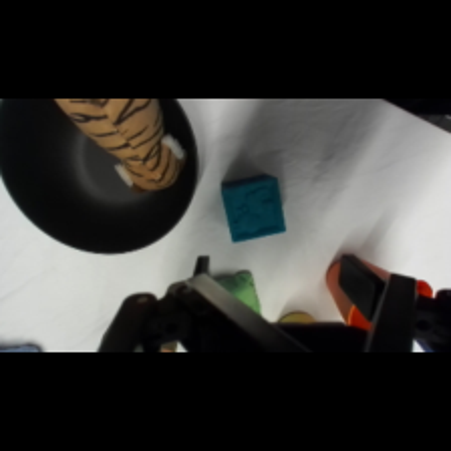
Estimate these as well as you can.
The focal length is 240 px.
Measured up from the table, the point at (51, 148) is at 18 millimeters.
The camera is 288 millimeters above the table.
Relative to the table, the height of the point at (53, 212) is 43 millimeters.
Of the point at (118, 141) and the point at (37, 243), the point at (118, 141) is higher.
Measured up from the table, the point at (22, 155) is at 43 millimeters.
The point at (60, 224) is 49 millimeters above the table.
